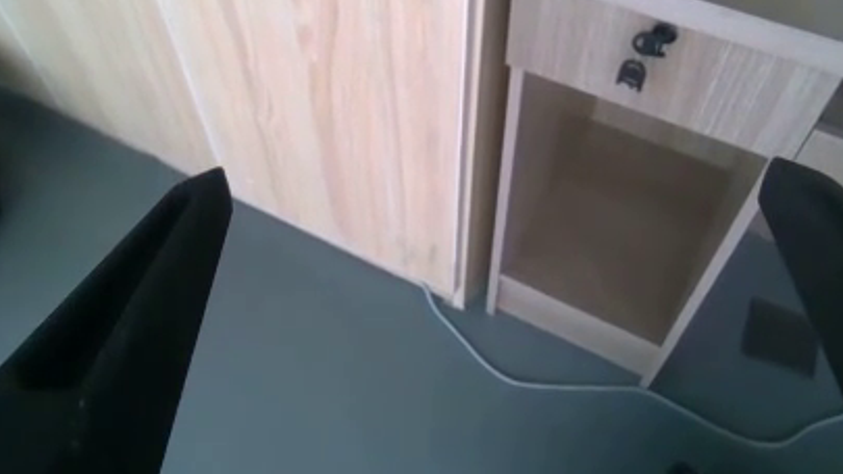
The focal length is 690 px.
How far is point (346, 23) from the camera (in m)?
0.763
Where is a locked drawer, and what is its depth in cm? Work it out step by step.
Location: (694, 80)
Opposite edges: (511, 21), (814, 120)
Span in pixels = sqrt((814 - 511)**2 + (120 - 21)**2) = 319 px
Real span ~ 28.6 cm
Depth = focal length * real span / span in pixels = 690 * 28.6 / 319 = 61.9 cm
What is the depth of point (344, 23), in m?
0.764
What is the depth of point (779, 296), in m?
1.162
